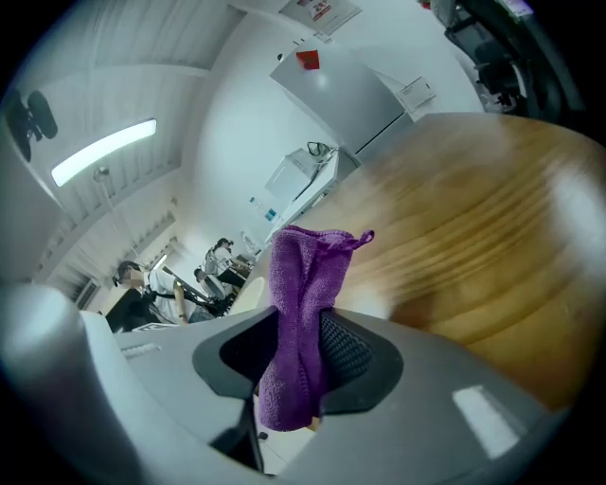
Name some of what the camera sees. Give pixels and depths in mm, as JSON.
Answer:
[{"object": "cloth", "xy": [300, 284], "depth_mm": 102}]

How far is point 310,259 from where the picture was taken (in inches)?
4.07

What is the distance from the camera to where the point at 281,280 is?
0.328ft

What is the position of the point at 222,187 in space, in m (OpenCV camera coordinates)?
(-1.380, -0.908, 2.235)

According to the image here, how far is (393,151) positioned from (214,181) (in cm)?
269.6

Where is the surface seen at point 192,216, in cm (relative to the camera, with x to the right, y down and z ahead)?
(-265.0, -55.2, 299.0)

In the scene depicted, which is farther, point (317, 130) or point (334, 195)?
point (317, 130)

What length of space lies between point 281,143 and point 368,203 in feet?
5.767

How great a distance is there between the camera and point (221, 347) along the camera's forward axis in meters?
0.052

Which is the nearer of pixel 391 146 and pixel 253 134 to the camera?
pixel 391 146

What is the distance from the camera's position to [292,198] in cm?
109.3

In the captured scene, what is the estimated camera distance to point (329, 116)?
2.650 feet

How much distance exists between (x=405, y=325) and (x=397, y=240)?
0.101 metres

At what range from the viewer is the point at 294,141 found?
4.999 feet

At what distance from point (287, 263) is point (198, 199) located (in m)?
3.383

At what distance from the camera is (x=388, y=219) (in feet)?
0.632

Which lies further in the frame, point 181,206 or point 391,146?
point 181,206

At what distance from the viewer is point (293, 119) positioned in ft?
4.421
